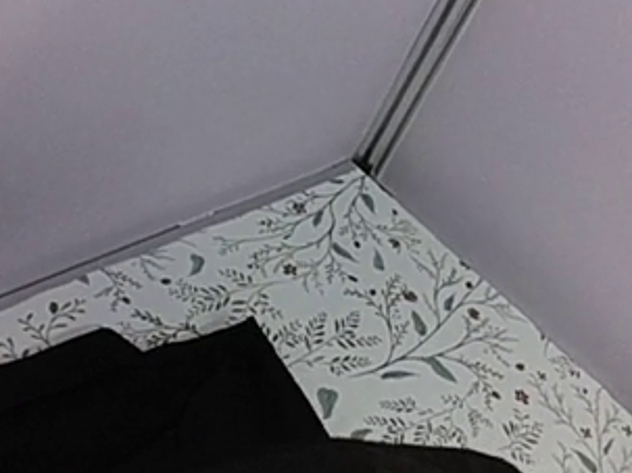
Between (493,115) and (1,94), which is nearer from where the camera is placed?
(1,94)

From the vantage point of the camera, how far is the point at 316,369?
1.949ft

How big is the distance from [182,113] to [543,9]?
0.395 meters

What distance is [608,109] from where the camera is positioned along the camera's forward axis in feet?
2.206

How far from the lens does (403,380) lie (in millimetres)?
621

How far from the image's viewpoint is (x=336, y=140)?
2.615 ft

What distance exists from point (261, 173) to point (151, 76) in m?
0.245

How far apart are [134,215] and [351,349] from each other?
22.1cm

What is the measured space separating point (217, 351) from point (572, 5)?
0.480m

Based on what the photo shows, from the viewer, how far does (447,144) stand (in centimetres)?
81.4

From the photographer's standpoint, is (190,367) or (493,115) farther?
(493,115)

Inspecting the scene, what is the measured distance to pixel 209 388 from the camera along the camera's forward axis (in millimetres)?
529

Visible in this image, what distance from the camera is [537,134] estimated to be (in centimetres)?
73.4

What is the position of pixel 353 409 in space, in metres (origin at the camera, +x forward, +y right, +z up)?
(0.580, 0.030, -0.144)

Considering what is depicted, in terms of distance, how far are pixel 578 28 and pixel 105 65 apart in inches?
18.65

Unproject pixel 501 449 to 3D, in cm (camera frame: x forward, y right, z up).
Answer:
(60.3, 16.3, -19.2)

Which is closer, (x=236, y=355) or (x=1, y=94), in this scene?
(x=1, y=94)

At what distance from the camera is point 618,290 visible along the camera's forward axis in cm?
72.0

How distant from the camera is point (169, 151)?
57.0cm

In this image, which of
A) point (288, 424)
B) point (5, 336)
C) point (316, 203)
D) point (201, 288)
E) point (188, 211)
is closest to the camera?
point (5, 336)

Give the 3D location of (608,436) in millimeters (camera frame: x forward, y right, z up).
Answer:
(662, 291, -208)

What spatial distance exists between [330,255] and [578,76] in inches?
12.38

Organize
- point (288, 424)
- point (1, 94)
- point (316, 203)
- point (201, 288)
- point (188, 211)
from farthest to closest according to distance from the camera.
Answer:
1. point (316, 203)
2. point (188, 211)
3. point (201, 288)
4. point (288, 424)
5. point (1, 94)
